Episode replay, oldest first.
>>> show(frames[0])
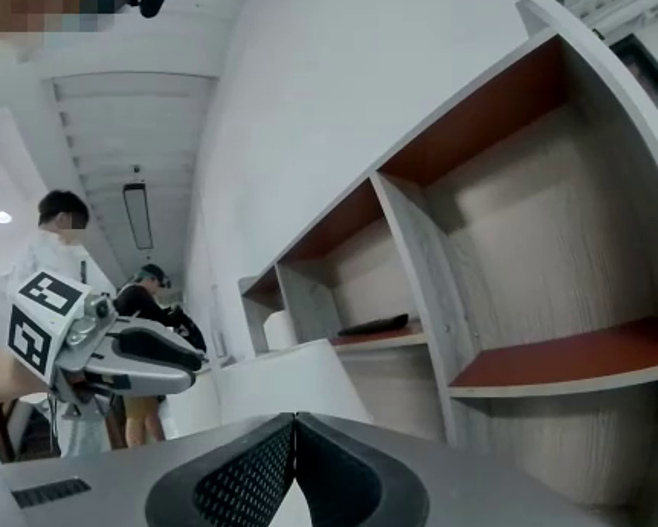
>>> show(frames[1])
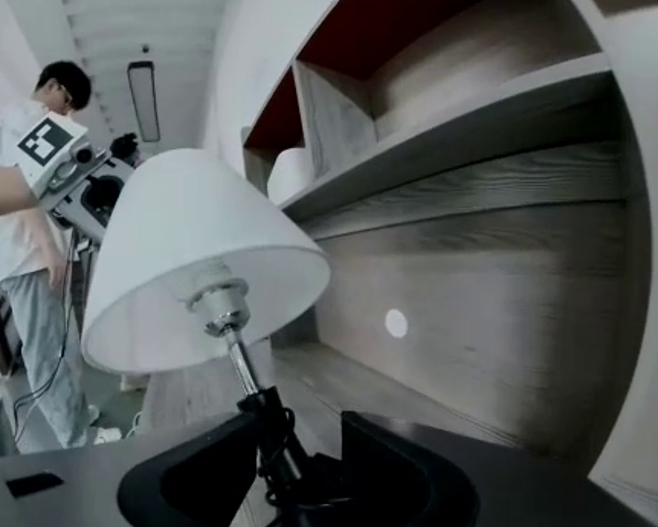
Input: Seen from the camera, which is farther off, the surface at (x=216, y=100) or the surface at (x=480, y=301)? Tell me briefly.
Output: The surface at (x=216, y=100), I'd say.
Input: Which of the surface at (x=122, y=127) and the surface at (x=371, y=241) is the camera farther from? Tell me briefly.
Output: Probably the surface at (x=122, y=127).
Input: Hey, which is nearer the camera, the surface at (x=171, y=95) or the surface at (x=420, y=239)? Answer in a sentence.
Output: The surface at (x=420, y=239) is nearer.
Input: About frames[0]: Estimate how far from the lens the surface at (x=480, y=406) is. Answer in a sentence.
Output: It's 26.4 cm away.
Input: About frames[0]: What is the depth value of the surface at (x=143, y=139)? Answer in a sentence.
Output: That's 157.3 cm.
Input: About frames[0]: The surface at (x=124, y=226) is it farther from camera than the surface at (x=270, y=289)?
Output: Yes
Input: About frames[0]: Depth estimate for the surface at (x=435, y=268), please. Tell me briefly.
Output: Maybe 29.2 cm.
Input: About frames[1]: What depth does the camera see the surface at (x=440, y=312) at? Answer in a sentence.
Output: The camera is 30.8 cm from the surface at (x=440, y=312).
